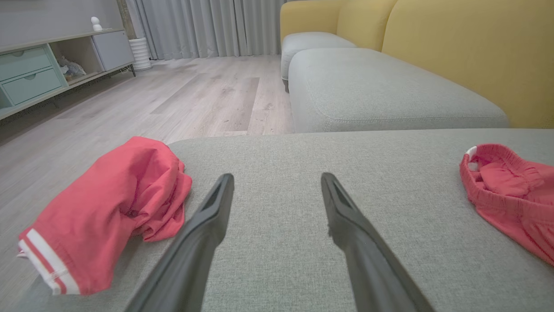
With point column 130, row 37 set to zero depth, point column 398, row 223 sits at -2.48 m.
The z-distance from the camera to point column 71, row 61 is 2.02 m.
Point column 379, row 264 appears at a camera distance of 0.06 m.
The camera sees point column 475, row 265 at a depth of 0.18 m.
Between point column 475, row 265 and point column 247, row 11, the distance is 3.76 m.
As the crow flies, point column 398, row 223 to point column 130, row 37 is 3.52 m.
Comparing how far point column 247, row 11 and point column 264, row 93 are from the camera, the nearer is point column 264, row 93.
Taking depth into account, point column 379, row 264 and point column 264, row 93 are 1.89 m apart.
